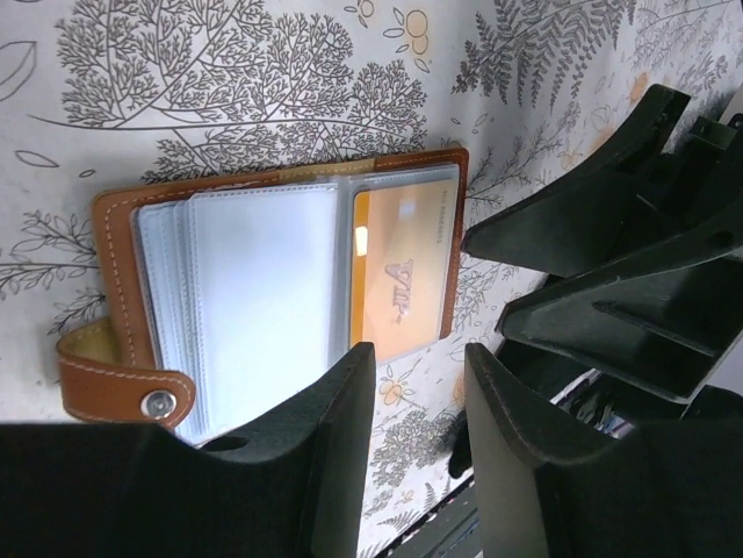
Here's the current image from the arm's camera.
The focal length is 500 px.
Q1. How far is the beige-orange credit card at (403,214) from my fingertips? I need it in centimetres.
A1. roughly 7.9 centimeters

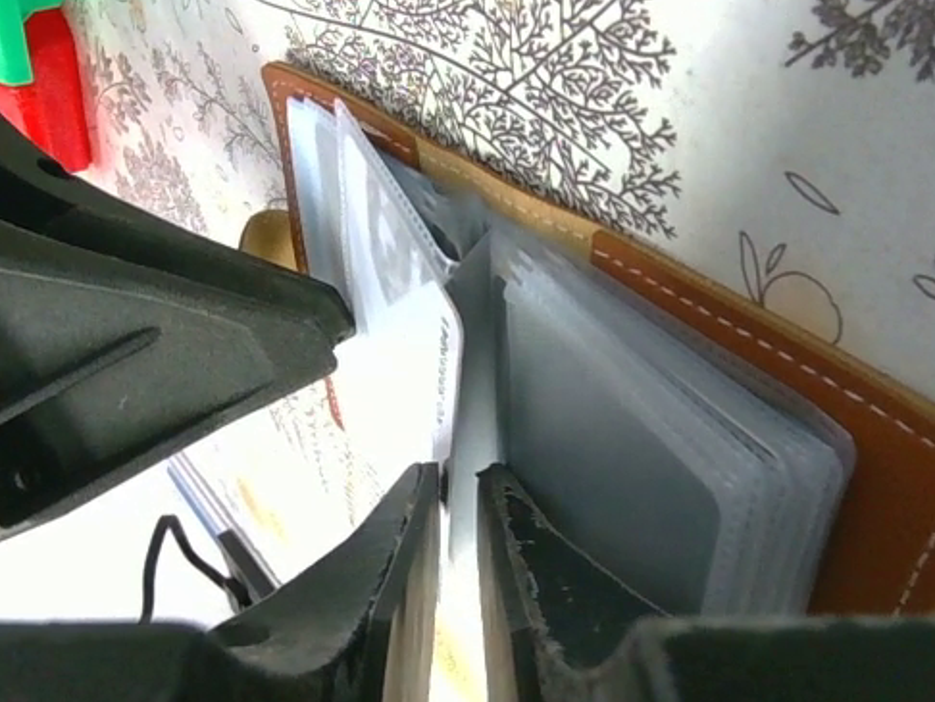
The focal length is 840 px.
Q2. How far is the card holder at (932,477) from my fingertips? I need it in centimetres.
A2. roughly 8.2 centimeters

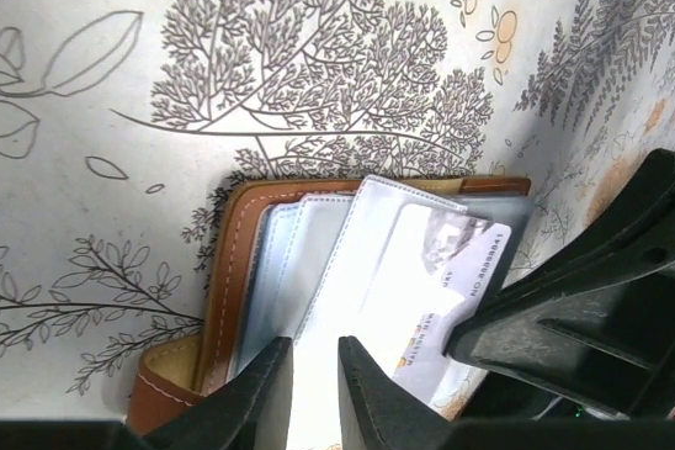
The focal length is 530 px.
Q3. How far is the floral cloth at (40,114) from my fingertips? I need it in centimetres.
A3. roughly 8.9 centimeters

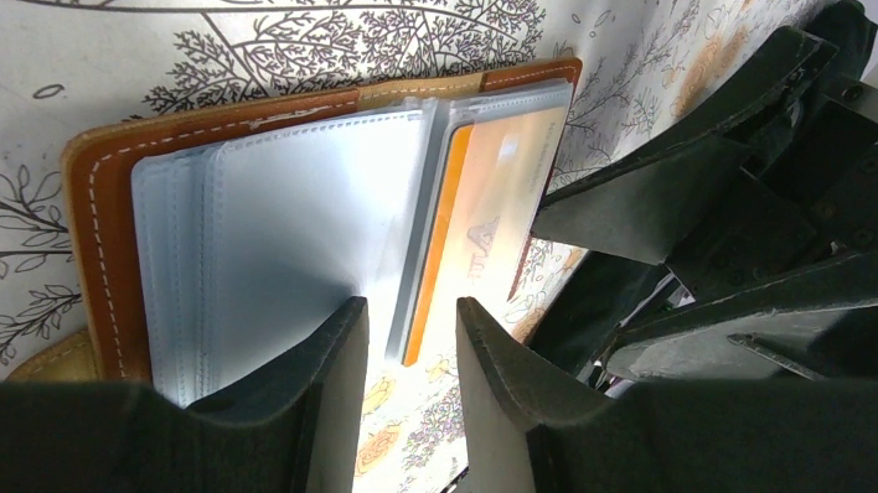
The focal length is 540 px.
Q4. How far is the beige-orange credit card from my fingertips? I need it in centimetres.
A4. roughly 5.1 centimeters

